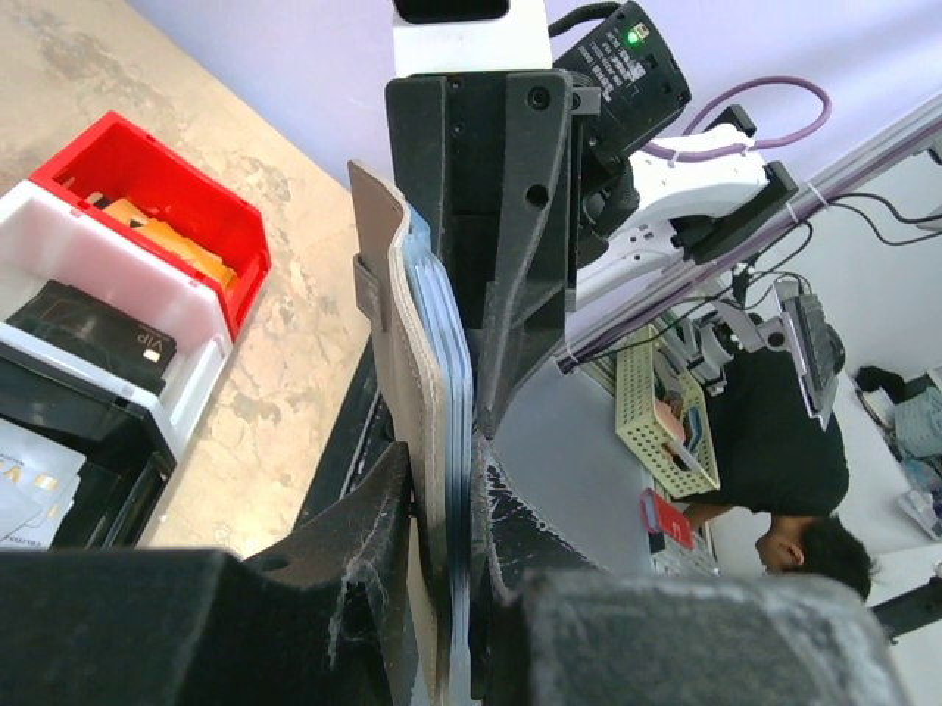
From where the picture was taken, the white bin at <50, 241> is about 0.41 meters away.
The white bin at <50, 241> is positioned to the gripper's left.
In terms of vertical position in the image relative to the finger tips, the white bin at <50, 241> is further up.
